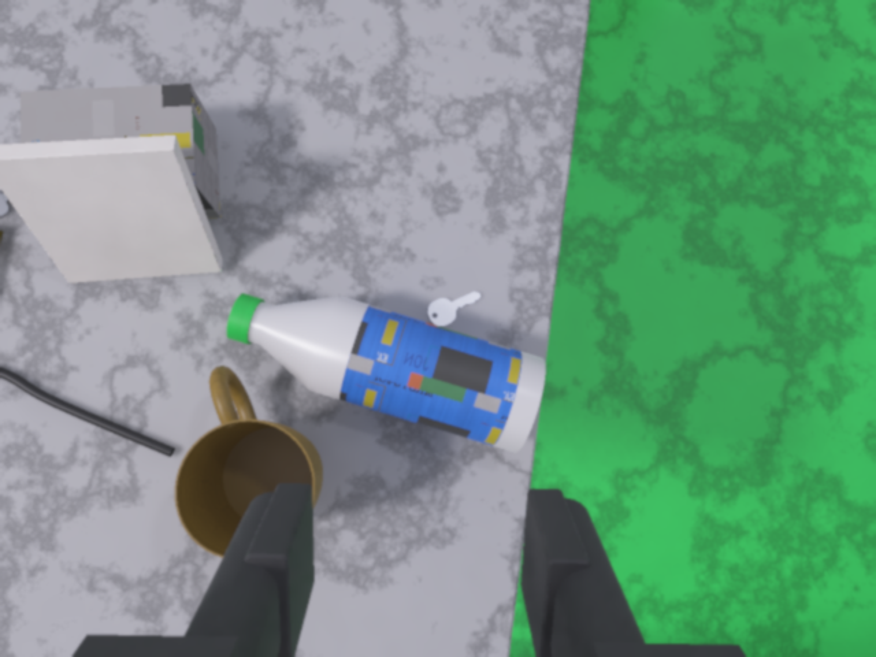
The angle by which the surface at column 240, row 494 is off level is 0°.
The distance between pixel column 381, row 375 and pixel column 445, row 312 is 3.4 in.
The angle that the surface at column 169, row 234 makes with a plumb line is 25°.
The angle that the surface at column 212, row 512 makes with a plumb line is 3°.
